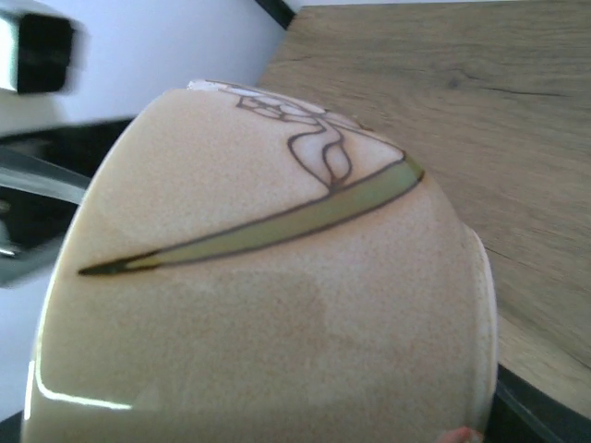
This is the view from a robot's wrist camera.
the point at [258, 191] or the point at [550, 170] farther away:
the point at [550, 170]
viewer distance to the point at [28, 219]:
7 inches
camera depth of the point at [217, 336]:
2 inches
